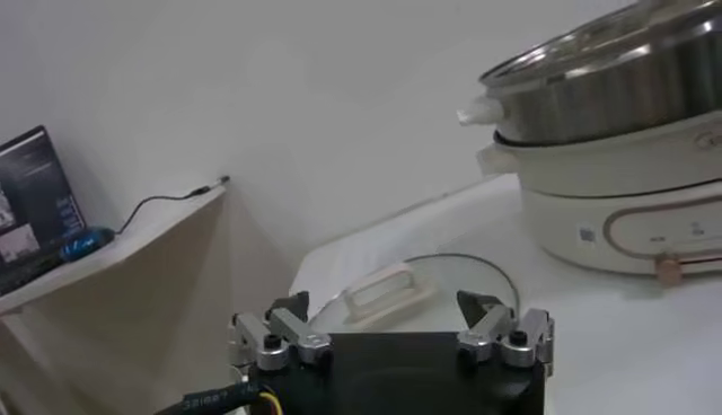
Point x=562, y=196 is 92 mm above the table.
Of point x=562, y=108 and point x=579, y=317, point x=579, y=317 is lower.
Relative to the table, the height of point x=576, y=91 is 192 mm.
